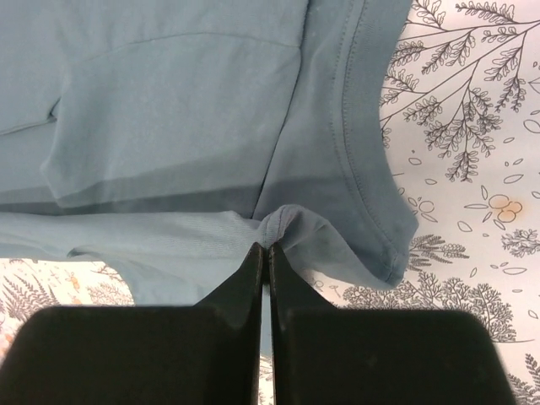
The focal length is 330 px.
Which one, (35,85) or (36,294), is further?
(36,294)

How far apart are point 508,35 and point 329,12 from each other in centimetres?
8.7

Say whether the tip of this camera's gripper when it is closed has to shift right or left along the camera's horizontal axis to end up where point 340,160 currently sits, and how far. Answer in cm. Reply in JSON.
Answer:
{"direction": "right", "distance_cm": 4.5}

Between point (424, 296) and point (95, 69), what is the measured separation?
0.961 ft

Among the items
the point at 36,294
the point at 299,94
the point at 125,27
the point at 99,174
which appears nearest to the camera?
the point at 299,94

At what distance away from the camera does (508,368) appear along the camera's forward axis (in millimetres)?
218

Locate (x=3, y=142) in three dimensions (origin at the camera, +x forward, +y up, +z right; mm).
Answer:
(335, 66, -272)

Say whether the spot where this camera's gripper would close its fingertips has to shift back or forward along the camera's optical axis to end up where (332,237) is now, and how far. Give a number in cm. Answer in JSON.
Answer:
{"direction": "forward", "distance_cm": 4.2}

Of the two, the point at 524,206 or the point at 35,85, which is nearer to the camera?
the point at 524,206

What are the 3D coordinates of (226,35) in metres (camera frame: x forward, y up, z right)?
(0.205, 0.106, -0.027)

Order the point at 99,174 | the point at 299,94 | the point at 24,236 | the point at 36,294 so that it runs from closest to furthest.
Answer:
the point at 299,94 < the point at 24,236 < the point at 99,174 < the point at 36,294

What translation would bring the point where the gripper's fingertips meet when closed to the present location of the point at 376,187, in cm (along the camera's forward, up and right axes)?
(5.6, 3.1, 6.7)

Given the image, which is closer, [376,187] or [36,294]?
[376,187]

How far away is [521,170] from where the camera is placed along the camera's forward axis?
17.2 cm

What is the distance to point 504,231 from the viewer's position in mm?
187

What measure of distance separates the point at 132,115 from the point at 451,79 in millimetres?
219

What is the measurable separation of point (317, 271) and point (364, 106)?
11.7 cm

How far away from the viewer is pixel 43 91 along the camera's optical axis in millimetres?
285

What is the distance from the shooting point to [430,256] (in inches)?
8.23

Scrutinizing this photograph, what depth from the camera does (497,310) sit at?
0.21 m

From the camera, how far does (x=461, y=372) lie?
0.03m

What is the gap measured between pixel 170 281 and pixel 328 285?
15.4 cm

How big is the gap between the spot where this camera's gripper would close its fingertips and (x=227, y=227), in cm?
4.7

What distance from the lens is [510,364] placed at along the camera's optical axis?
217 millimetres

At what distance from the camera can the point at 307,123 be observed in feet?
0.68

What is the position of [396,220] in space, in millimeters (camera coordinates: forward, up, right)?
(208, -9, 80)

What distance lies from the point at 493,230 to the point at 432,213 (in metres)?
0.03
